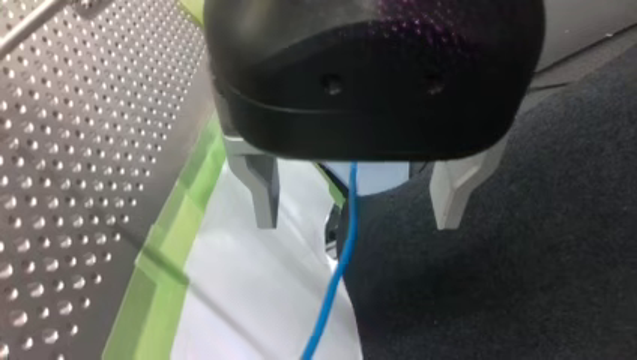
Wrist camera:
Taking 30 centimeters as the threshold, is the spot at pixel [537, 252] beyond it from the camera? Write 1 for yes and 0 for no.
1
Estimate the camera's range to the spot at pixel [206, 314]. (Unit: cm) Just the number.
38.2
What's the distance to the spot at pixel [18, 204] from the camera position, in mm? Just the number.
276
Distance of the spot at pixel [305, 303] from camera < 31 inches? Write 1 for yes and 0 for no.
1
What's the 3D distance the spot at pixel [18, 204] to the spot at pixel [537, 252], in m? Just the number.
0.593
